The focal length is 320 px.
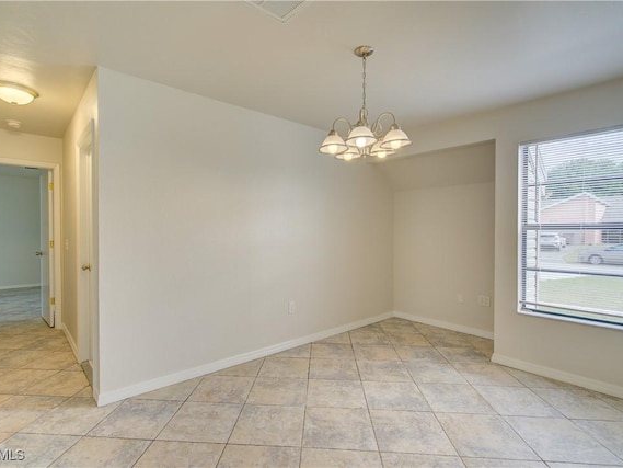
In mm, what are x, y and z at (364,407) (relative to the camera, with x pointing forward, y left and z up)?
(2389, -383, -1283)

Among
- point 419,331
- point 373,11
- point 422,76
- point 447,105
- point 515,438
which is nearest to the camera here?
point 373,11

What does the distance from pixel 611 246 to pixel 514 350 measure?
122 centimetres

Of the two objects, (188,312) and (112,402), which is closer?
(112,402)

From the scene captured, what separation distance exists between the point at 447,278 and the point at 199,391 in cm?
338

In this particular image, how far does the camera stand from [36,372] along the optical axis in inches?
111

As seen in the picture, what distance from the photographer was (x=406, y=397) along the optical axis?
2.55 meters

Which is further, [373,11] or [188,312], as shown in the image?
[188,312]

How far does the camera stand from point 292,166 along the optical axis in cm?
357

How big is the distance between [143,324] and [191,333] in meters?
0.42

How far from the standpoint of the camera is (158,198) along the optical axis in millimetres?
2584

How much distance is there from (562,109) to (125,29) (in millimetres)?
3472

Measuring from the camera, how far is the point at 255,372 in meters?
2.93

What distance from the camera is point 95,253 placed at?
91.2 inches

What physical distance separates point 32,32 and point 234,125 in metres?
1.53

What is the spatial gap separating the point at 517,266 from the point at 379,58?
7.67ft

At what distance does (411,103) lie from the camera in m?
3.06

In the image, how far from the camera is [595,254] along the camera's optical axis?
2807 millimetres

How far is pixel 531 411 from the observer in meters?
2.39

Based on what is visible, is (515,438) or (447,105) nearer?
(515,438)

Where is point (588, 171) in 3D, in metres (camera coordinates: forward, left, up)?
(2.85, -2.37, 0.54)

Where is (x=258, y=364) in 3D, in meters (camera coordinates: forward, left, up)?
(3.10, 0.52, -1.27)

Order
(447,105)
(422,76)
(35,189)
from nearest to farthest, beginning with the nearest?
(422,76) → (447,105) → (35,189)
